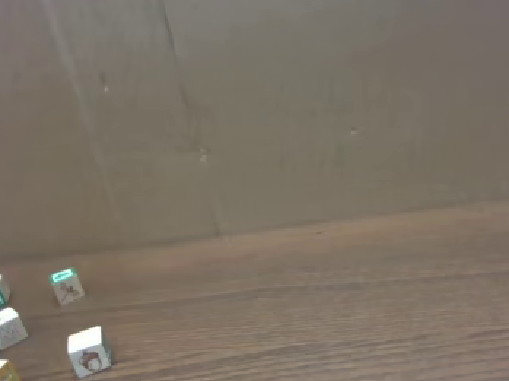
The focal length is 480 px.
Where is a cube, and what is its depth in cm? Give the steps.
Location: (88, 345)
Edge pixels: (82, 331), (96, 371)
Span in the image = sqrt((96 - 82)^2 + (371 - 331)^2) = 42 px
True span: about 3.8 cm
Distance = focal length * true span / span in the image = 480 * 3.8 / 42 = 43.4 cm
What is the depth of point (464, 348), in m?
0.360
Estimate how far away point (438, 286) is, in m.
0.441
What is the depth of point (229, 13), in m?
0.527
